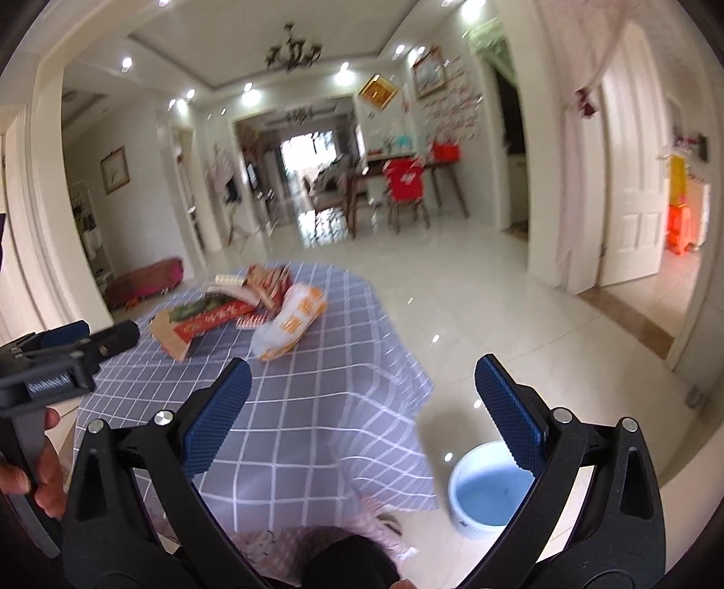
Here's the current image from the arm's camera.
Query: What's the distance from my viewpoint to the bag at x=289, y=324?
Result: 0.298 m
Query: Is the separation between the pale blue bucket at x=487, y=491 and the camera under 0.3 m?
Result: No
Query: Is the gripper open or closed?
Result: The gripper is open.
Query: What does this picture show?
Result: It shows a bright home interior seen past a black gripper, with bags and packaging on a grey checked cloth, a bucket on the shiny floor, and a table with a red-covered chair farther back.
